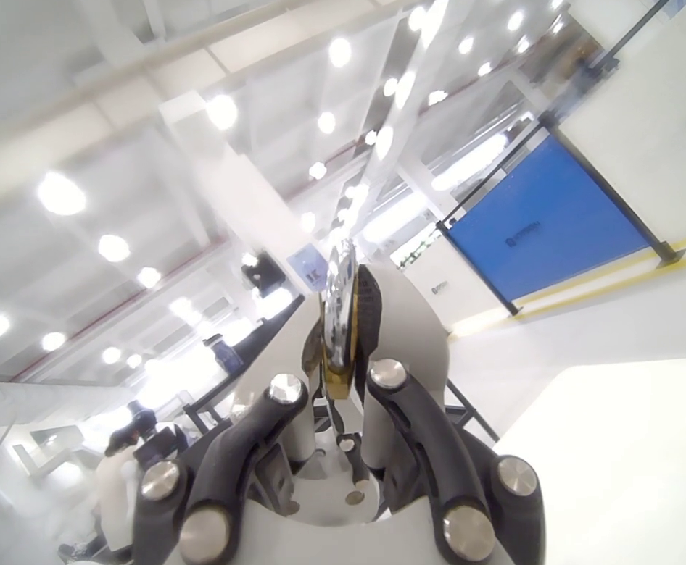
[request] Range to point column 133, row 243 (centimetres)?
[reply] 454.5 centimetres
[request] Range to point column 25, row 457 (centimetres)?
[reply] 389.9 centimetres
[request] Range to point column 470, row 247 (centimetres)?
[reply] 336.2 centimetres
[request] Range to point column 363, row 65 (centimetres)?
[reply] 457.6 centimetres
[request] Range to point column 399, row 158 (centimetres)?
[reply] 611.8 centimetres
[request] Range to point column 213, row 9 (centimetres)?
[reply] 335.7 centimetres
